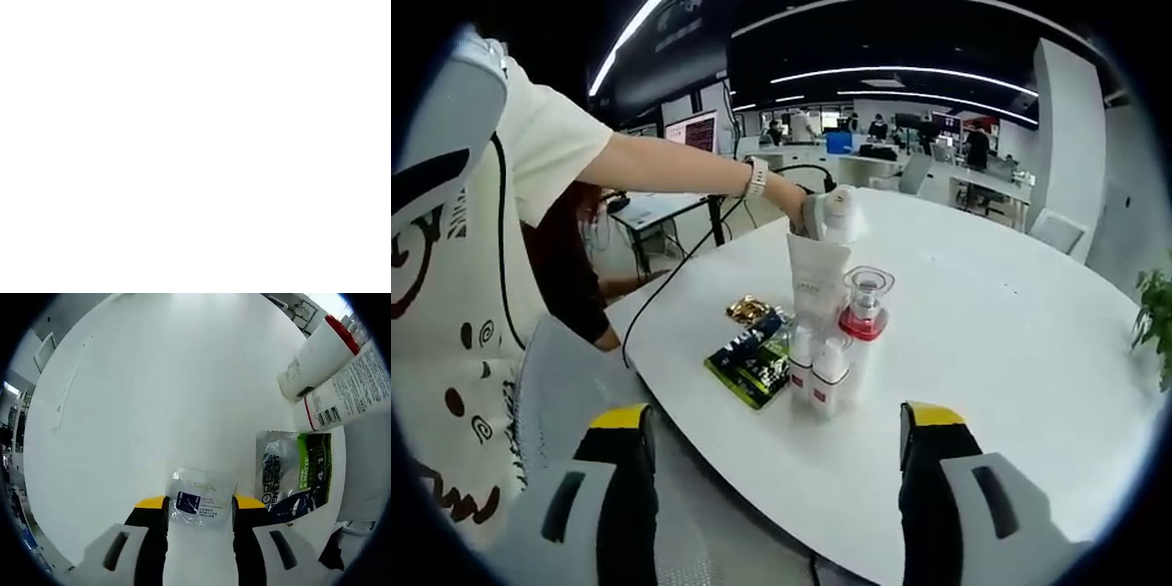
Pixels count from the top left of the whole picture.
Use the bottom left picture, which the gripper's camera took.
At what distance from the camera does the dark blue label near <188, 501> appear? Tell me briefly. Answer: 0.120 m.
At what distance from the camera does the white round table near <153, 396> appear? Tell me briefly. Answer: 0.137 m.
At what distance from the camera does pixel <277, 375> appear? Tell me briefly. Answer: 0.142 m.
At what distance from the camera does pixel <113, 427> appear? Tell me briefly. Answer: 0.132 m.
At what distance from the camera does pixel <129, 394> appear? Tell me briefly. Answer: 0.138 m.
